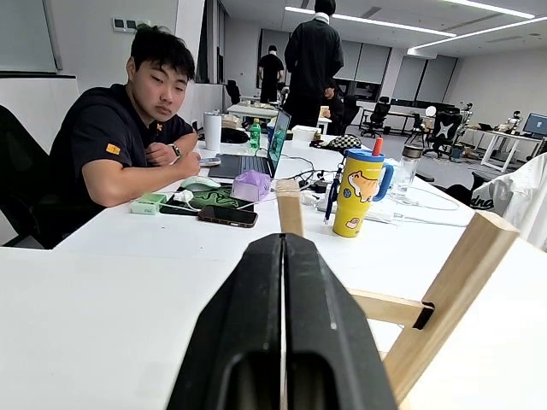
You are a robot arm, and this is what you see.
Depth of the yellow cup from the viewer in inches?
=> Maybe 22.5 in.
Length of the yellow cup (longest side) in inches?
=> 8.1 in, roughly.
